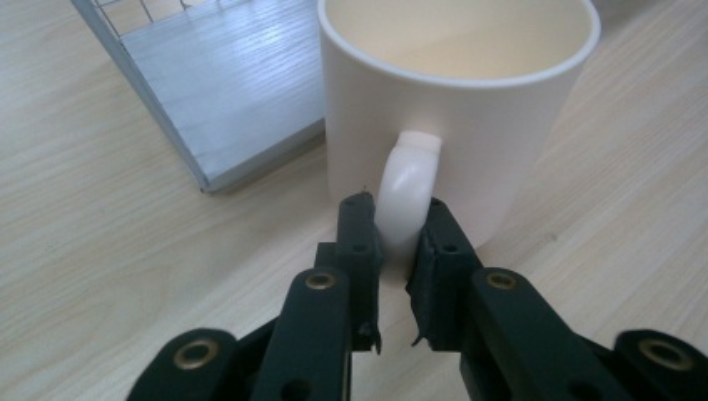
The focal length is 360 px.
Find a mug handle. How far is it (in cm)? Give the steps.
Location: (411, 164)
Edges: (378, 201), (426, 213)
Apparent size = √((426 − 378)² + (213 − 201)²) = 49 px
Actual size ≈ 1.2 cm
Distance from the camera = focal length × actual size / apparent size = 360 × 1.2 / 49 = 8.8 cm
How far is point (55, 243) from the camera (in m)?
0.190
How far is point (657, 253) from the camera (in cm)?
18.8
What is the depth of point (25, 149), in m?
0.222
